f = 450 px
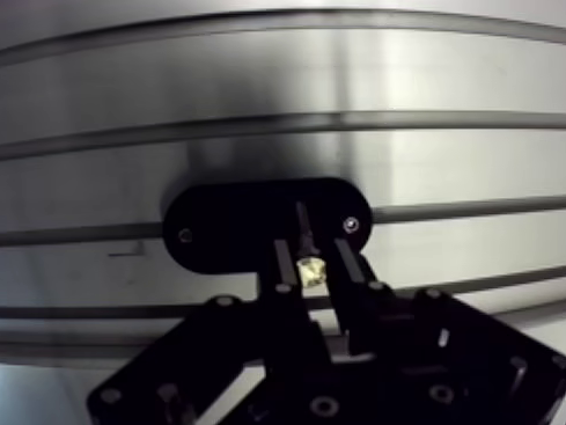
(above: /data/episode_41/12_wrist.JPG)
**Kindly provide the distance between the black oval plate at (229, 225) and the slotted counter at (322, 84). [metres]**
0.081

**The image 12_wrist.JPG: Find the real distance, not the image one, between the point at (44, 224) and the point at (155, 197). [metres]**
0.066

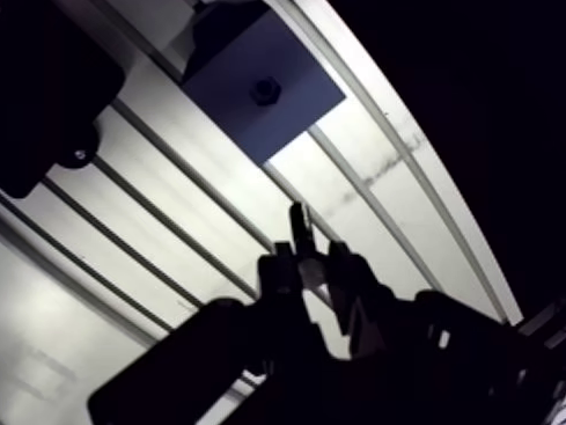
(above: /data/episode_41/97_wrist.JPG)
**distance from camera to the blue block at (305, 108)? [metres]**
0.273

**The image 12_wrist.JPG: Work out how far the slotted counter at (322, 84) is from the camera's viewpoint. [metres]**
0.204

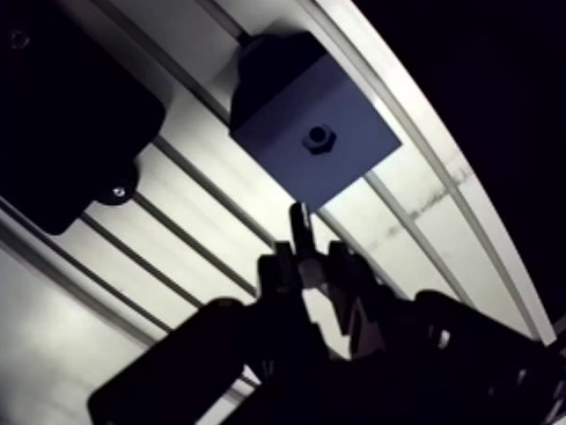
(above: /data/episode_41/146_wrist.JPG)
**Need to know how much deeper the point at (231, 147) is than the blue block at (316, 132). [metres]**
0.068

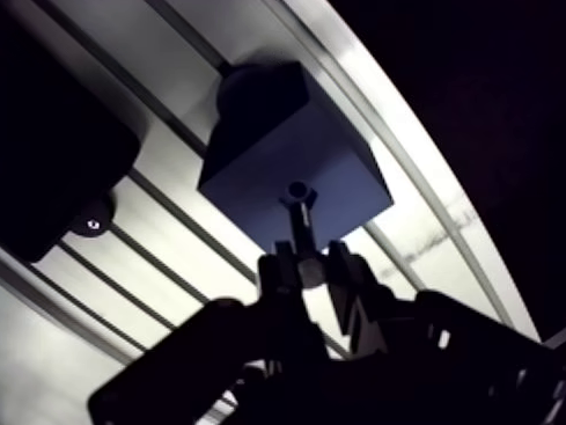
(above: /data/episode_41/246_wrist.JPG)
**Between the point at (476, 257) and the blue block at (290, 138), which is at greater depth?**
point at (476, 257)

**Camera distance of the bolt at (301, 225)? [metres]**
0.193

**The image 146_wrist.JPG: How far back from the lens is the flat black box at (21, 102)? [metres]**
0.285

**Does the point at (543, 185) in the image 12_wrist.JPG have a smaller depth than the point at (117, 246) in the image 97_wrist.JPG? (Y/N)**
Y.

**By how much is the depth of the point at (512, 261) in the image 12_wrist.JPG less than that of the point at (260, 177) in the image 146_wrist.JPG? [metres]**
0.096

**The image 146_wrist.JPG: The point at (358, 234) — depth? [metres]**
0.381

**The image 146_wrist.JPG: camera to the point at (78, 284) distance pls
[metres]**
0.395

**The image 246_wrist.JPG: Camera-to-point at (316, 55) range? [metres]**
0.259

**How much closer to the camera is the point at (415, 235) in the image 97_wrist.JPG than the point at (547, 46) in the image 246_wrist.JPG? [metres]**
0.654

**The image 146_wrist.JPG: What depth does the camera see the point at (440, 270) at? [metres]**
0.420

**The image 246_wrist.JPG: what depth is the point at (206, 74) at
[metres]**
0.260

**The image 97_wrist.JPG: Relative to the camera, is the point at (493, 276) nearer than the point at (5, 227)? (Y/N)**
N.

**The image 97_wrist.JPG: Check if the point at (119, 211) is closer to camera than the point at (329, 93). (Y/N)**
N.

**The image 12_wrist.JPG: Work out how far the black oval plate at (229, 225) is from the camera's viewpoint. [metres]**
0.215

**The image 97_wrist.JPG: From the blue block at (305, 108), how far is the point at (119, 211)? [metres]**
0.198

